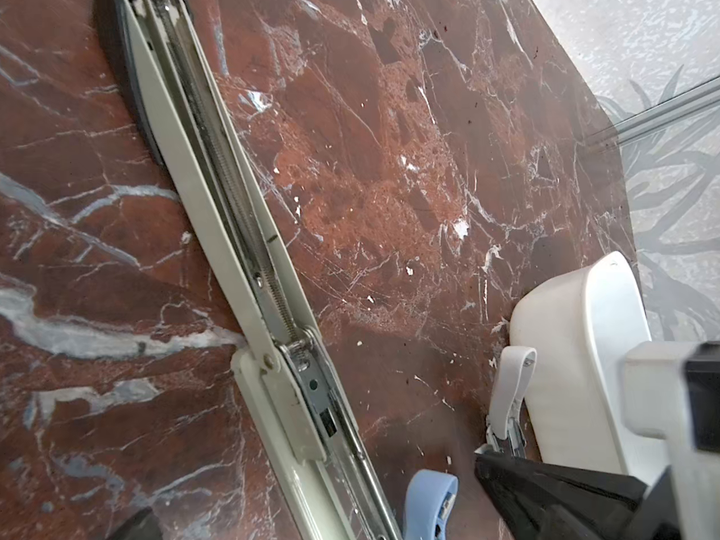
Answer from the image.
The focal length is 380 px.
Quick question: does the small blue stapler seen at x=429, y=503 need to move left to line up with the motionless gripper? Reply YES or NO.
YES
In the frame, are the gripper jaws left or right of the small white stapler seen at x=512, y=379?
left
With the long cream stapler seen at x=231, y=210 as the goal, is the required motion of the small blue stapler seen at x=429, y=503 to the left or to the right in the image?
left
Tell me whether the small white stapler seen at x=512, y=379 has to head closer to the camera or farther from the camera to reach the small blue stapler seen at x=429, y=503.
closer
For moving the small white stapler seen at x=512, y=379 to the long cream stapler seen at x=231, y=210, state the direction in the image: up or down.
up
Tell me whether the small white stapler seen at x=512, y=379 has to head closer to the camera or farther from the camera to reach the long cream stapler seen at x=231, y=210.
closer
